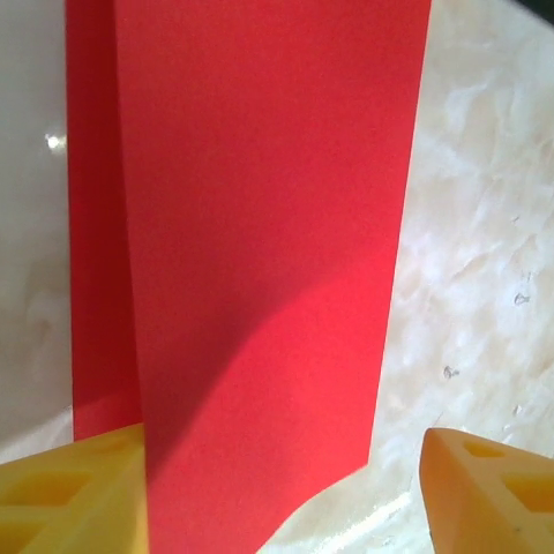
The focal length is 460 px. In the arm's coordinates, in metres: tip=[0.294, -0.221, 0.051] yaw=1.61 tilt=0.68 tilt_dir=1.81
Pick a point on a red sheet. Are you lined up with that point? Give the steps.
Red sheet: pixel (268, 112)
Where the gripper would land if lowered straight down: (216, 376)
Error right in the image ≈ 0.018 m
Error up in the image ≈ 0.066 m
Image right, in the arm's axes = (cos(yaw), sin(yaw)) = (cos(1.61), sin(1.61)) = (-0.039, 0.999)
Image up, in the arm's axes = (-sin(yaw), cos(yaw)) = (-0.999, -0.039)
Move = error right * image right + error up * image up = 0.018 * (-0.039, 0.999) + 0.066 * (-0.999, -0.039) = (-0.067, 0.015) m
Target = tip + move = (0.294, -0.221) + (-0.067, 0.015) = (0.227, -0.206) m
Distance to move = sqrt((-0.067)^2 + 0.015^2) = 0.069 m
Lined up (within 0.02 m)? 0.069 >= 0.02, so no
